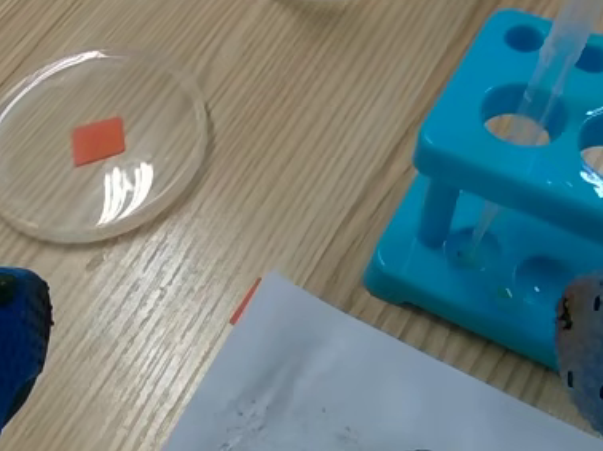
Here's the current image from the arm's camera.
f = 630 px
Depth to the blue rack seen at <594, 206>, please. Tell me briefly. Looks like 13.4 cm.
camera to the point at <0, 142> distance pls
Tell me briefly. 25.0 cm.
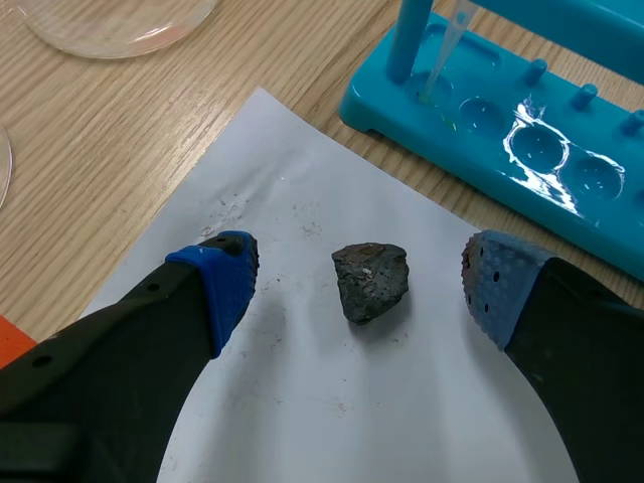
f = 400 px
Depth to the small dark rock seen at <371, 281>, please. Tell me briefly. Looks like 11.8 cm.
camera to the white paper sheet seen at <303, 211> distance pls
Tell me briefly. 14.2 cm.
